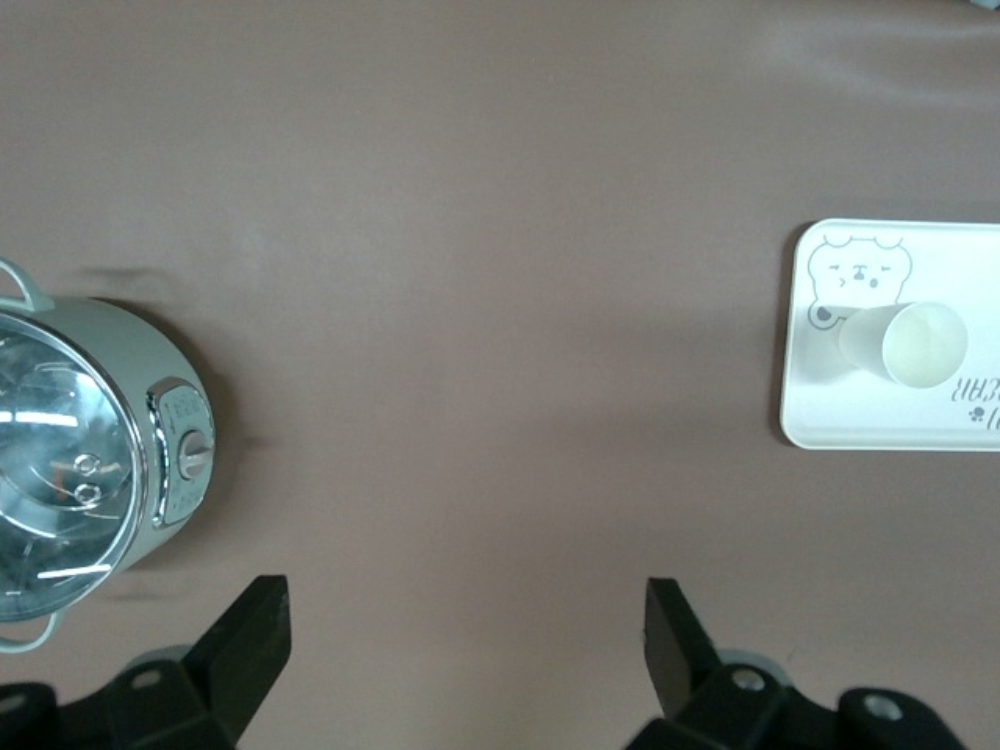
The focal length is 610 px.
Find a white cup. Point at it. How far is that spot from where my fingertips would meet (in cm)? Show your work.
Where the fingertips would meet: at (466, 610), depth ≈ 16.4 cm
White cup: at (914, 342), depth ≈ 52.8 cm
Ahead = object depth - fingertip depth = 52.8 - 16.4 = 36.4 cm
Right of the fingertips ≈ 37.1 cm
Down from the fingertips ≈ -9.6 cm
Total distance = sqrt(ahead^2 + right^2 + down^2) = sqrt(36.4^2 + 37.1^2 + (-9.6)^2) = 52.9 cm
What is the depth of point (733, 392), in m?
0.594
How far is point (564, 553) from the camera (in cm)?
61.0
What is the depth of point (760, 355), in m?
0.589
